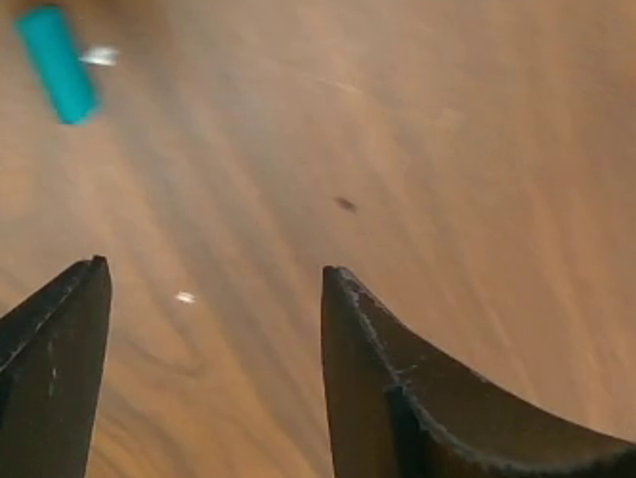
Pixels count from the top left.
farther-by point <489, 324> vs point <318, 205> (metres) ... 0.05
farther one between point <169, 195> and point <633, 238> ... point <633, 238>
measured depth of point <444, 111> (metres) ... 0.24
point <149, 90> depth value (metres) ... 0.21
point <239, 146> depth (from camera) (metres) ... 0.22
